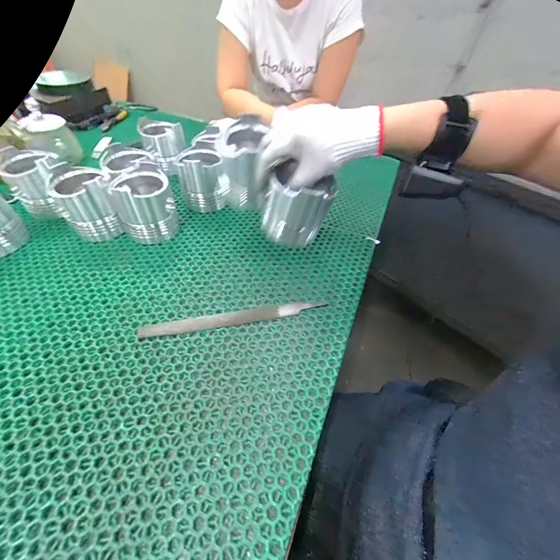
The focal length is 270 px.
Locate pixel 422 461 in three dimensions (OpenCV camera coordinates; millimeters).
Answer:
(148, 190, 281)

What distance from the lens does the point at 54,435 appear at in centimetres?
25.5

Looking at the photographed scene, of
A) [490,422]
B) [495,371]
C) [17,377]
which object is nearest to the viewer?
[490,422]

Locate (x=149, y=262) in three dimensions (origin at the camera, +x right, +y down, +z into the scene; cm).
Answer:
(-20.0, -2.7, 41.0)

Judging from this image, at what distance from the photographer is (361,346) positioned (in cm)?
121.6

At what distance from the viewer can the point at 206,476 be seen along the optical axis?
241 millimetres

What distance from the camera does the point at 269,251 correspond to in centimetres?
43.7

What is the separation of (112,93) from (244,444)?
260.2 cm

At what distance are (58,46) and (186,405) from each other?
8.689 ft

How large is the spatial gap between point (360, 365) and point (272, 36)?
3.977 feet

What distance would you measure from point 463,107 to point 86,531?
0.512 metres

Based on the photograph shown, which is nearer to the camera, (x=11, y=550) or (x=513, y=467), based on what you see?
(x=513, y=467)

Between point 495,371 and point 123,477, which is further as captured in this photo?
point 495,371

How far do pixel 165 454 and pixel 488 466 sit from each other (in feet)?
0.859

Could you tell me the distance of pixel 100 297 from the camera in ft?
1.188

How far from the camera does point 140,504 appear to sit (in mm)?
225

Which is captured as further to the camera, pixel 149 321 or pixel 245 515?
pixel 149 321

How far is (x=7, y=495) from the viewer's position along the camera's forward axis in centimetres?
22.5

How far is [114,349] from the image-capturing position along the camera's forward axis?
1.033ft

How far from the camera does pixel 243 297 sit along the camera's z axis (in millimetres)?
374

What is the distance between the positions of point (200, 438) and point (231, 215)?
0.360 m

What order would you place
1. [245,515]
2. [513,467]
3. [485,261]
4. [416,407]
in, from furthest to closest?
[485,261] > [416,407] > [245,515] > [513,467]

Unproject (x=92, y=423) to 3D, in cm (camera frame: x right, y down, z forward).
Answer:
(-18.3, 14.0, 26.3)
